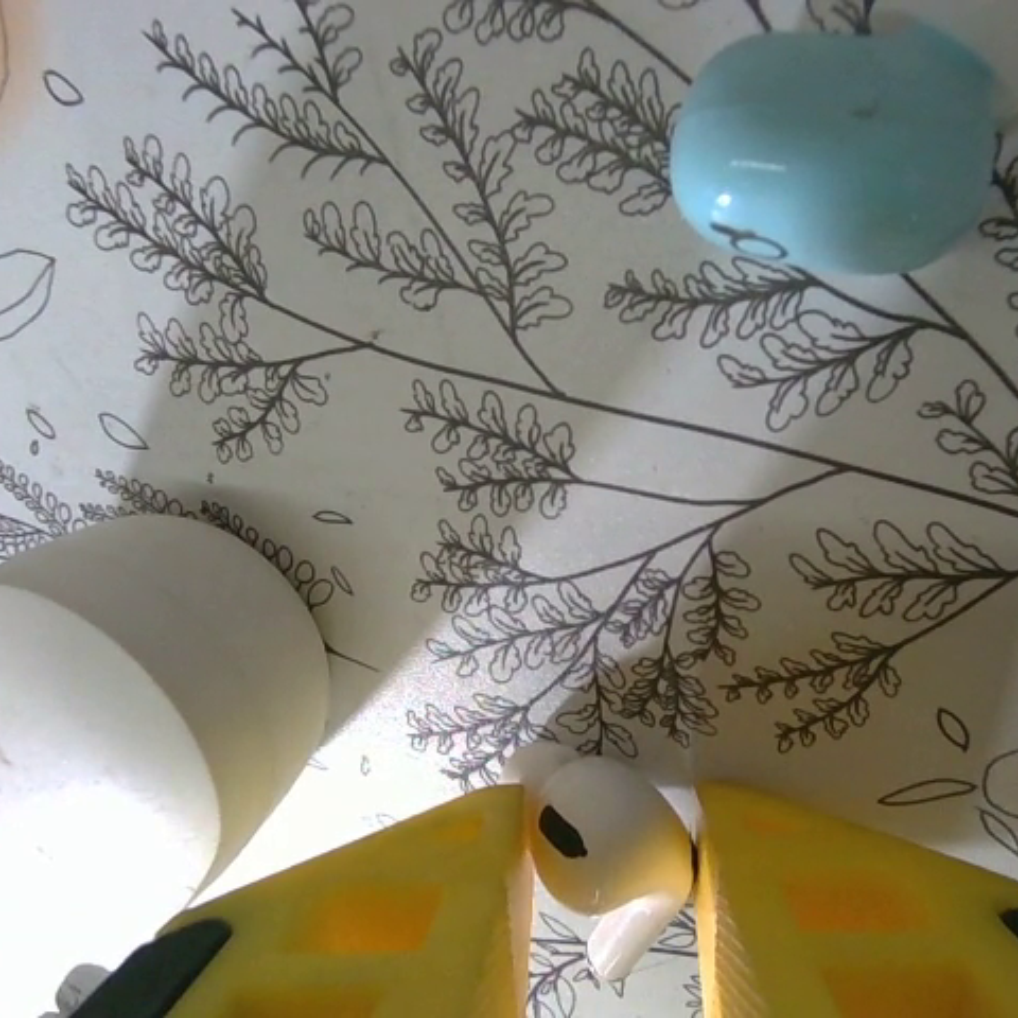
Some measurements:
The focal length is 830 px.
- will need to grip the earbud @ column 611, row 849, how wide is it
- 0.6 in
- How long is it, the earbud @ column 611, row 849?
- 1.0 in
